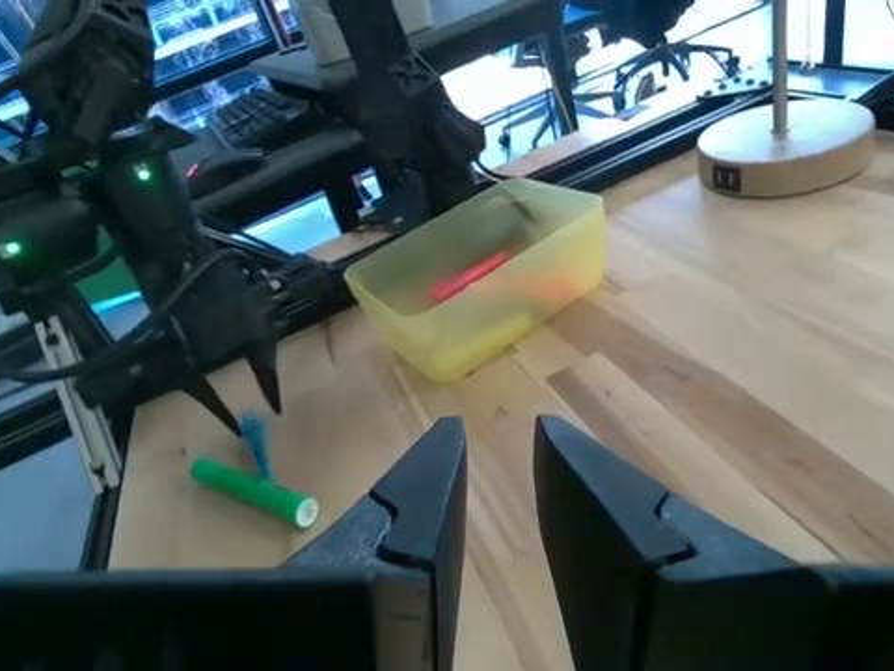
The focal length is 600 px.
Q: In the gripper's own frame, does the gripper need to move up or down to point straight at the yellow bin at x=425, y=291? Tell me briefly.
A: Go down.
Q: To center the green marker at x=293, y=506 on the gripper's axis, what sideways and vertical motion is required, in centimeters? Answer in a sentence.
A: Move the gripper 10.7 cm to the left and 17.2 cm down.
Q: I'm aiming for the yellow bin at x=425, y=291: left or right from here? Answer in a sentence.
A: To bring the tool in line with the yellow bin at x=425, y=291, nudge it left.
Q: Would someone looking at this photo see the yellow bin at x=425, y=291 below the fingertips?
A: No.
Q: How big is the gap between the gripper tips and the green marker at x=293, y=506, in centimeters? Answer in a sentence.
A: From the end effector fingertips to the green marker at x=293, y=506 it is 29.4 cm.
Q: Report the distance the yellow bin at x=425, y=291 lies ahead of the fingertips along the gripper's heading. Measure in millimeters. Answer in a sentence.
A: Depth-wise, along the approach, the yellow bin at x=425, y=291 lies in front of the fingers by 423 mm.
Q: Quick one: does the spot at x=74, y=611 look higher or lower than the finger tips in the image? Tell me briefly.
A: In the image, the spot at x=74, y=611 appears lower than the finger tips.
